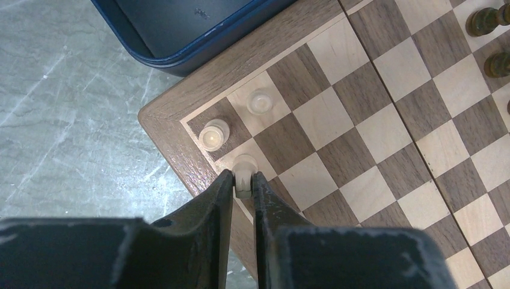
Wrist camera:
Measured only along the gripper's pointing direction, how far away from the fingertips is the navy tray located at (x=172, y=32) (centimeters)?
Approximately 9.0 cm.
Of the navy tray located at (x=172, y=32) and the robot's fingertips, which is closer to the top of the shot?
The navy tray located at (x=172, y=32) is closer to the top edge than the robot's fingertips.
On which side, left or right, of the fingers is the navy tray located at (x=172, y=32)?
Left, as far as I can tell.
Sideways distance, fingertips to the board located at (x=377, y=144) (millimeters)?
About 87 mm to the right, I think.
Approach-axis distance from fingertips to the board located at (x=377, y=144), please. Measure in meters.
Approximately 0.029 m.
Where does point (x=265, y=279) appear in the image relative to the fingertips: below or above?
Point (x=265, y=279) appears below the fingertips in the image.
